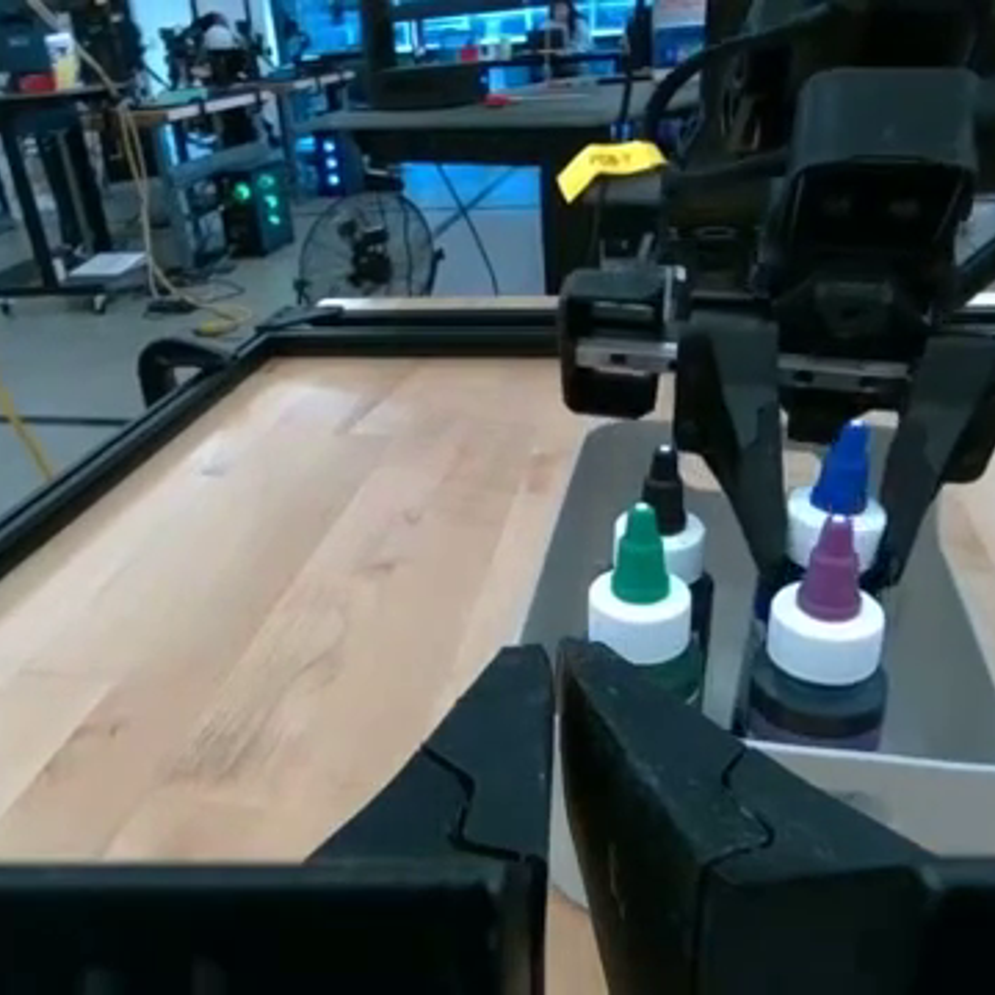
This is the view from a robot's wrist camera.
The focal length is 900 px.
> After mirroring the image top-to-bottom, on which side of the gripper, left or right, would the white cap located at (822, 650) sit?
right
> Hit the white cap located at (822, 650) from its right side, as seen in the image: would it move toward the picture's middle?
yes
